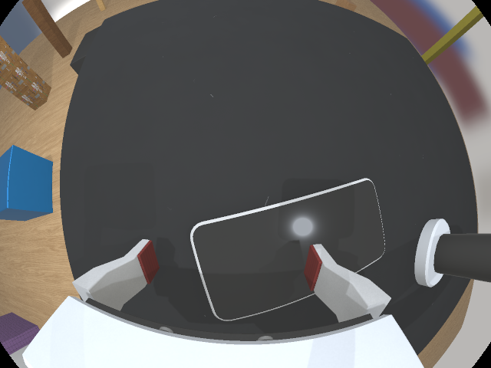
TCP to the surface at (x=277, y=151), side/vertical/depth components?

right 3.4 cm; up 6.1 cm; forward 4.9 cm

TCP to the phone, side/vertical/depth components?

right 3.2 cm; up 0.4 cm; forward 1.2 cm

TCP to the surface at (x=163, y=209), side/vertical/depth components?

left 4.8 cm; up 2.5 cm; forward 2.1 cm

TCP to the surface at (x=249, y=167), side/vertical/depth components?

right 1.3 cm; up 5.0 cm; forward 4.1 cm

